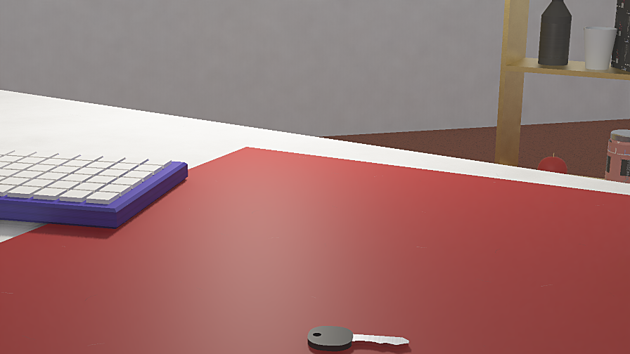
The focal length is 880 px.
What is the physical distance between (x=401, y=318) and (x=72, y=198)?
0.831 feet

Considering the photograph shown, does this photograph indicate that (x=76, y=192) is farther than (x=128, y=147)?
No

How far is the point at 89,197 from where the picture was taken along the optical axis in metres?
0.579

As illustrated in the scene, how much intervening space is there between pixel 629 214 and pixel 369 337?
279 millimetres

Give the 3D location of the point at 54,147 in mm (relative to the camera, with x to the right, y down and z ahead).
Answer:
(-236, -26, 797)

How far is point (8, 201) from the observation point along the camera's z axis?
1.904ft

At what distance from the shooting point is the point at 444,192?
0.659 meters

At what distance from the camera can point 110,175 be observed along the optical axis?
0.632m

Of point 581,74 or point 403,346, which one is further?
point 581,74

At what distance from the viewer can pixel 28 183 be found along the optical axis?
0.609 metres

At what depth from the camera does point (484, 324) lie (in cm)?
43.2

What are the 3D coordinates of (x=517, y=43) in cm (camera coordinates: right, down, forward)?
(47.8, -31.4, 207.2)

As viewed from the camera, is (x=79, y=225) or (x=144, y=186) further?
(x=144, y=186)

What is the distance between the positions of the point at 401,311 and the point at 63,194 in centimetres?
25.9

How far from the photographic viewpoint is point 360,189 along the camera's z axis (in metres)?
0.664

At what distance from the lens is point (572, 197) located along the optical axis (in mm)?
647

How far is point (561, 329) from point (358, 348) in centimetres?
10.2
